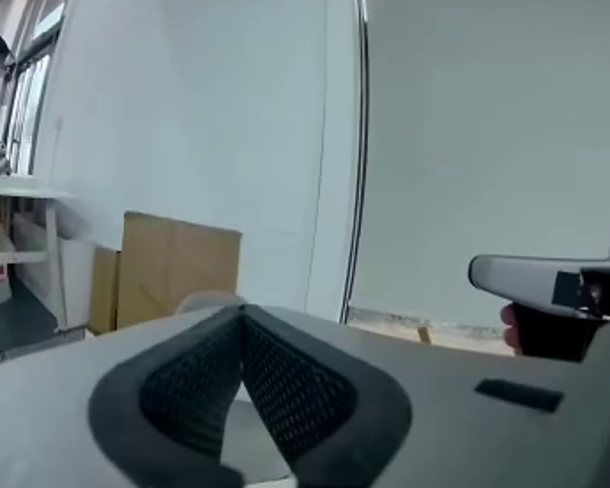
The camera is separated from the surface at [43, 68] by 172.3 centimetres.
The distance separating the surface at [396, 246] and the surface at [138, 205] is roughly 111.3 centimetres.
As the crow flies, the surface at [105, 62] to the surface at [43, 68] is 225.8 centimetres.
